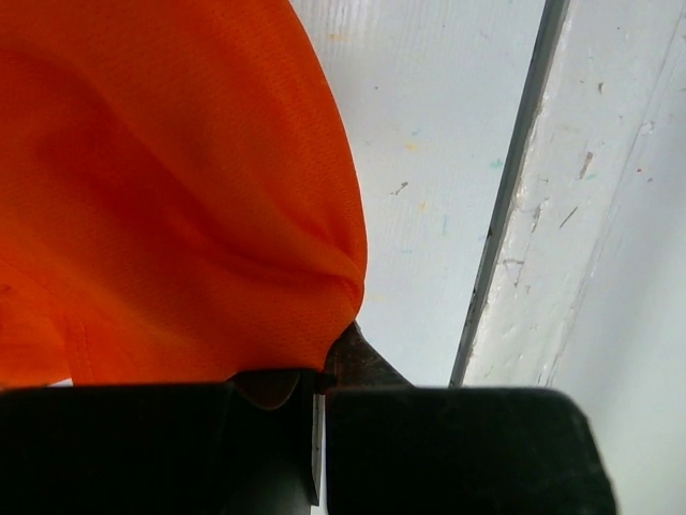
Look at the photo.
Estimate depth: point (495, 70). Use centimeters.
24.0
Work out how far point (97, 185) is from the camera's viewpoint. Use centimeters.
10.4
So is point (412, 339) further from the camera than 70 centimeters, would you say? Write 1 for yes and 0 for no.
0
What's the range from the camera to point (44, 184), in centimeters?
10.2
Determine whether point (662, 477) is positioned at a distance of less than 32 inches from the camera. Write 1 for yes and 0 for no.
1
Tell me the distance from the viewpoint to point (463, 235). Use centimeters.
27.7
